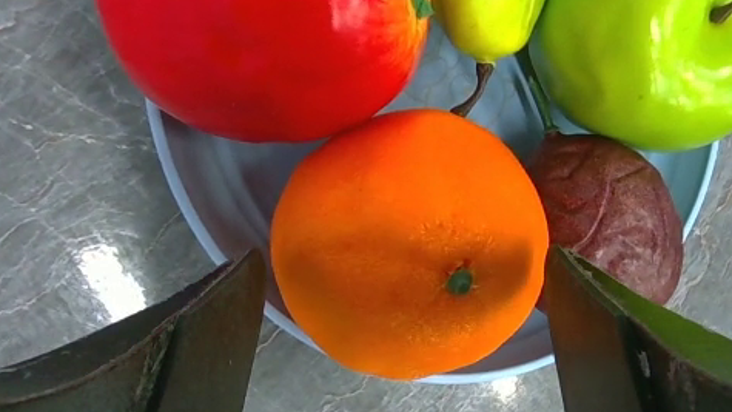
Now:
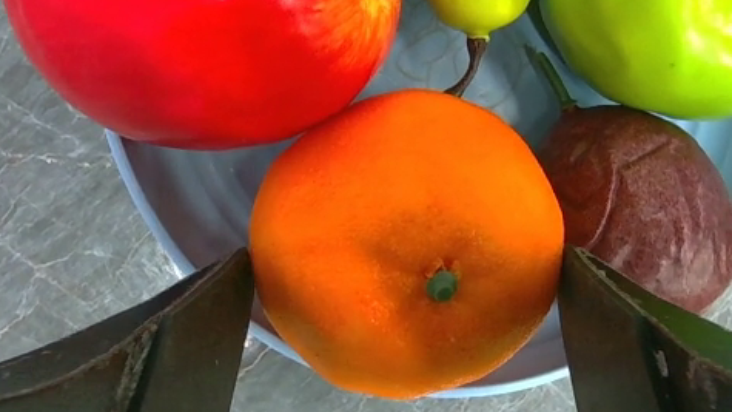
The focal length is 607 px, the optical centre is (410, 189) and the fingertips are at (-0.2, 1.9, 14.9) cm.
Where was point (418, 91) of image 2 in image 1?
[430, 110]
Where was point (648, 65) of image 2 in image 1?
[620, 98]
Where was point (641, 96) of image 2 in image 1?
[611, 125]
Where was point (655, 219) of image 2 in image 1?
[638, 226]
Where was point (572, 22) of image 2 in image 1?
[560, 57]
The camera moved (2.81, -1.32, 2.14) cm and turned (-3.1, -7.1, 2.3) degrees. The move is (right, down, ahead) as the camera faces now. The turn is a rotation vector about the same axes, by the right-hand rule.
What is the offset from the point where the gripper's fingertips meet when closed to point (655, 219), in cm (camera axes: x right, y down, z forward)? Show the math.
Match in image 1: (638, 226)
Lens distortion: small
With the camera's turn undone = (638, 226) rotated by (3.1, 7.1, -2.3) degrees = (729, 183)
Disparity in x = 729 - 655 = 74 px
Pixels from centre = 729 - 410 = 319 px
Depth = (focal length × move right - pixels from centre × move ahead) / disparity = (607 × 2.81 - 319 × 2.14) / 74 = (1705.67 - 682.66) / 74 = 1023.01 / 74 = 13.8 cm
Right of the camera = (x - centre x) × depth / focal length = (655 - 410) × 13.8 / 607 = 5.6 cm
Down from the camera = (y - centre y) × depth / focal length = (219 - 189) × 13.8 / 607 = 0.7 cm
From the fingertips = (right, down, depth) - fingertips = (5.6, 0.7, 13.8) - (-0.2, 1.9, 14.9) = (5.8, -1.2, -1.1) cm
Would closing now pinch that exact spot? no
